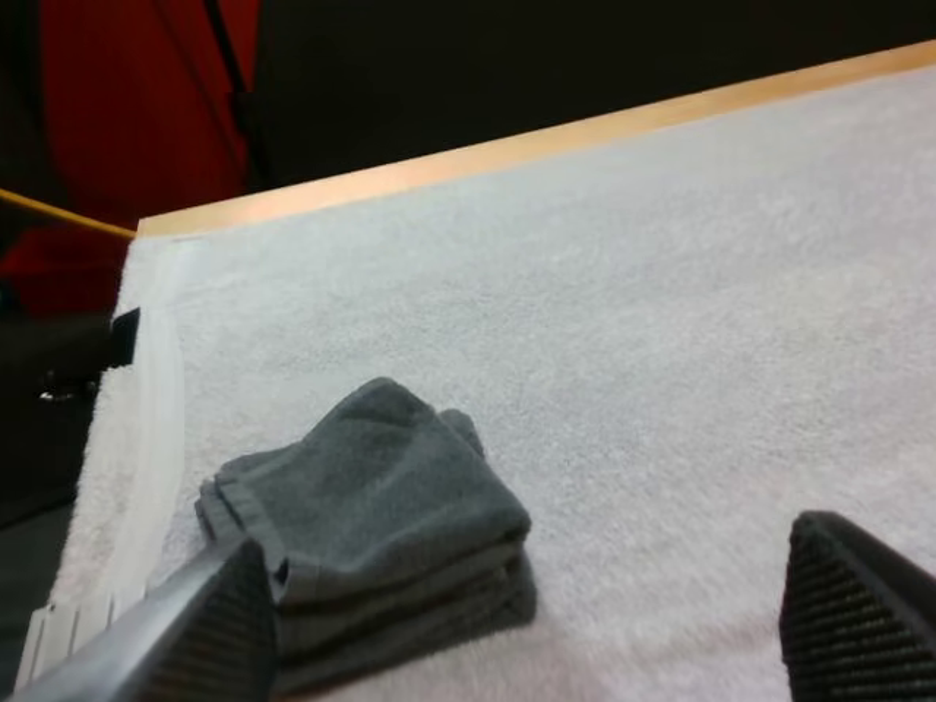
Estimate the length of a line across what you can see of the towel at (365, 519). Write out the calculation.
True size ≈ 14.7 cm
Opposite edges: (320, 422), (426, 652)
Size in the image = √((426 - 320)² + (652 - 422)²) = 253 px
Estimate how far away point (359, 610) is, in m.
0.43
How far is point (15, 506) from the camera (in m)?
0.94
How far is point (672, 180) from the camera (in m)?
0.77
